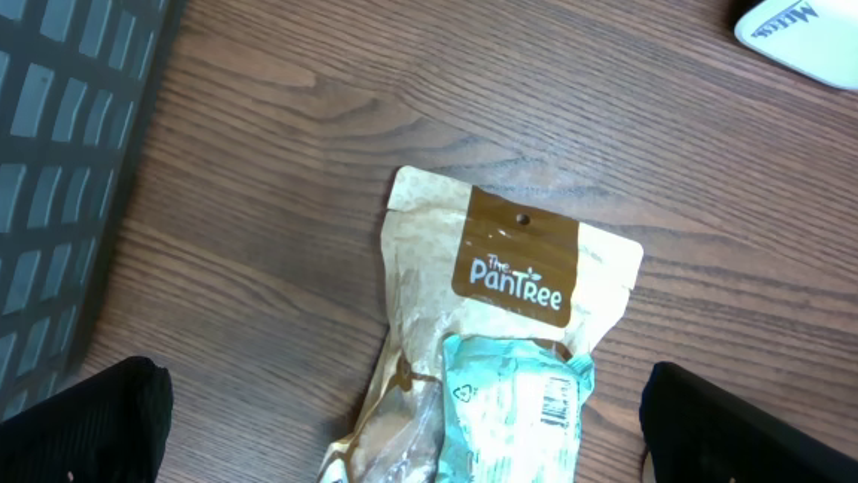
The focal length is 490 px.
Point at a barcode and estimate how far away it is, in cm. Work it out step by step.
Position in the image: (559, 391)
Opposite edges: (553, 425), (560, 378)
Size in pixels = sqrt((560 - 553)^2 + (425 - 378)^2) = 48 px
Physical size ≈ 2.3 cm
Depth = focal length * physical size / size in pixels = 490 * 2.3 / 48 = 23.5 cm
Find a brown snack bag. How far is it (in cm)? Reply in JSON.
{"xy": [502, 272], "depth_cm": 25.8}
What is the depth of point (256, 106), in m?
0.29
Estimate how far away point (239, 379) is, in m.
0.29
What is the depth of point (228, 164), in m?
0.29
